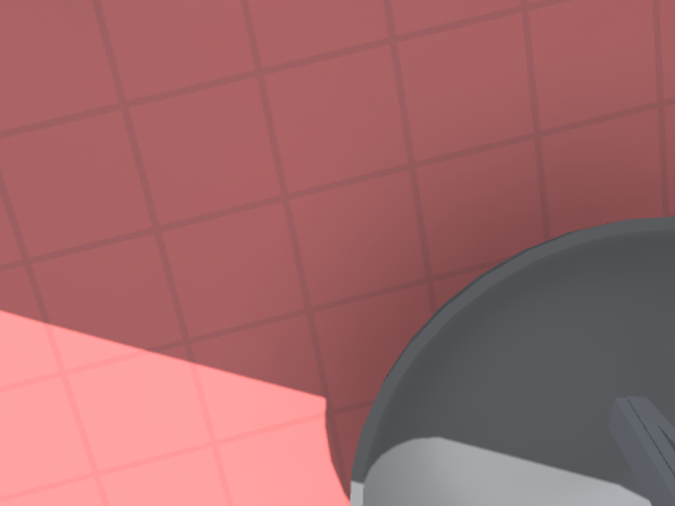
Q: does the tool need to go right to center on the bowl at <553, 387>
A: yep
Q: does the tool need to go right to center on the point at <516, 198>
A: yep
Q: does the tool need to go right to center on the point at <643, 379>
A: yep
Q: does the tool need to go right to center on the point at <336, 452>
A: yep
